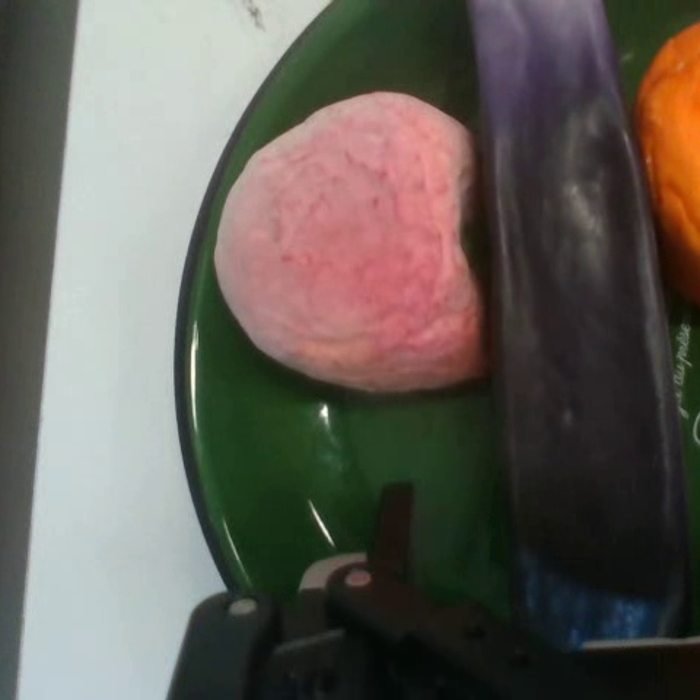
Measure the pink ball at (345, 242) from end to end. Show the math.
Physical size ≈ 6.4 cm
Edges: (338, 104), (354, 387)
Size in pixels = sqrt((354 - 338)^2 + (387 - 104)^2) = 283 px
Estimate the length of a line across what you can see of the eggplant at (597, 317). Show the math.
Physical size ≈ 3.6 cm
Edges: (493, 326), (665, 312)
Size in pixels = sqrt((665 - 493)^2 + (326 - 312)^2) = 173 px
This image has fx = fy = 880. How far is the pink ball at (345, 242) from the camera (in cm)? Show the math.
Distance from the camera = focal length * physical size / size in pixels = 880 * 6.4 / 283 = 19.9 cm
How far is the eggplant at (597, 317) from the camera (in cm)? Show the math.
Distance from the camera = focal length * physical size / size in pixels = 880 * 3.6 / 173 = 18.3 cm
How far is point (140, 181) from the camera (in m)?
0.271
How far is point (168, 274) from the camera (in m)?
0.266
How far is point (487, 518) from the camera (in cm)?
23.3
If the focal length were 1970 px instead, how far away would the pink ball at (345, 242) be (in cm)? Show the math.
Distance from the camera = focal length * physical size / size in pixels = 1970 * 6.4 / 283 = 44.6 cm
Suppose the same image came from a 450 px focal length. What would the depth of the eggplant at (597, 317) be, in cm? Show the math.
Distance from the camera = focal length * physical size / size in pixels = 450 * 3.6 / 173 = 9.4 cm
